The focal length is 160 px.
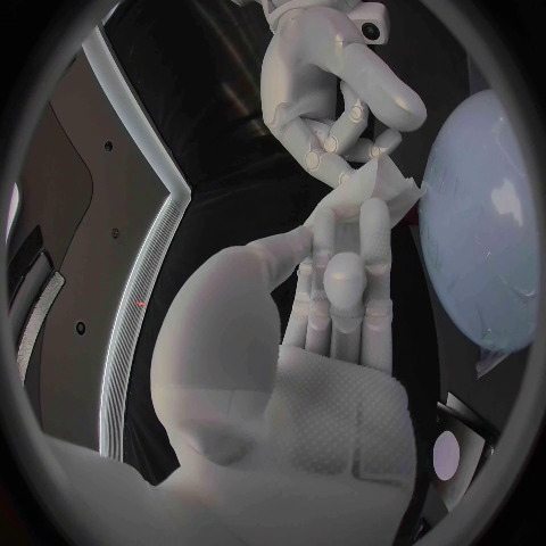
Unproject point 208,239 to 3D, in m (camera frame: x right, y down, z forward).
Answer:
(-0.490, -0.205, 1.083)

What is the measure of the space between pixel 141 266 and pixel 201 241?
1.841 feet

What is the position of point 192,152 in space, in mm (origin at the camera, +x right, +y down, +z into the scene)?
(-707, -839, 1076)

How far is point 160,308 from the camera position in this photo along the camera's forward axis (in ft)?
3.307

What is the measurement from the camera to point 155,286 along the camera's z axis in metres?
1.123

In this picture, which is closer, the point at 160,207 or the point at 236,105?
the point at 236,105

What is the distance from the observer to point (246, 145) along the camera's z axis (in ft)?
3.356

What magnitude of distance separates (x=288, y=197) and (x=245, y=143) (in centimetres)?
50.9

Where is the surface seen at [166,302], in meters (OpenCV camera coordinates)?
(-0.827, 0.174, 1.010)

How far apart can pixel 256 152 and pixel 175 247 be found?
940mm

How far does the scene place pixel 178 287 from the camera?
1.021 metres

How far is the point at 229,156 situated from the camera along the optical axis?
1.103m

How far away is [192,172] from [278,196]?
2.984ft

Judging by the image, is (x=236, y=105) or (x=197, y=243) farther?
(x=197, y=243)

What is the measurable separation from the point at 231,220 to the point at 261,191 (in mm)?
273

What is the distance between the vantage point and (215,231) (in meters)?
1.086

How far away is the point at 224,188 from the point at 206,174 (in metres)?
0.235

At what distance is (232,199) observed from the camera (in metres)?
1.150

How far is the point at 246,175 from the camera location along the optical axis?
1.176 metres

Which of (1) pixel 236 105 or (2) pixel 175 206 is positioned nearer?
(1) pixel 236 105

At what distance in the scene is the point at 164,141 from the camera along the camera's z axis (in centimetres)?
96.5
